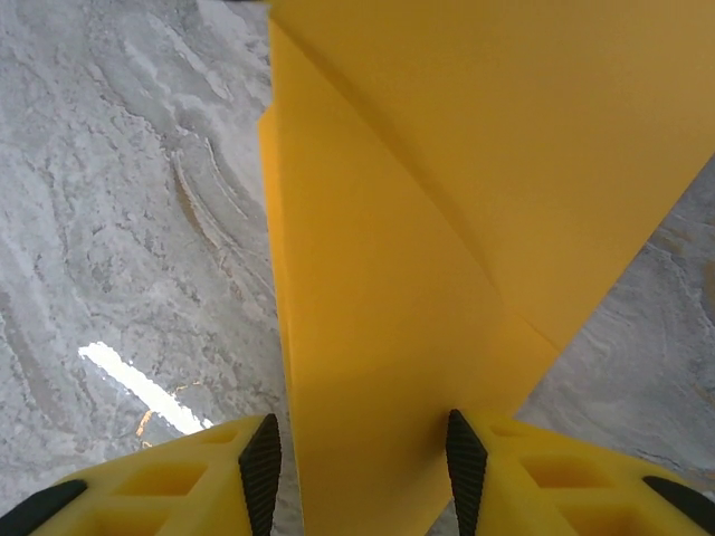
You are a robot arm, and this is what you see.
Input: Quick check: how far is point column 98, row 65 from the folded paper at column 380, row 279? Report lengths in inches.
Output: 3.8
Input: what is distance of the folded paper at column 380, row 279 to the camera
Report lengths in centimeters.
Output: 10.4
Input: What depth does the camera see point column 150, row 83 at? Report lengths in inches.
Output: 4.6
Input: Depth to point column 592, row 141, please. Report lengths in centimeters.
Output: 10.6
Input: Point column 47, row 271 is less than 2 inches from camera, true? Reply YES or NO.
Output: NO
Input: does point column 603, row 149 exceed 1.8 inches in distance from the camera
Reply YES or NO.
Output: YES
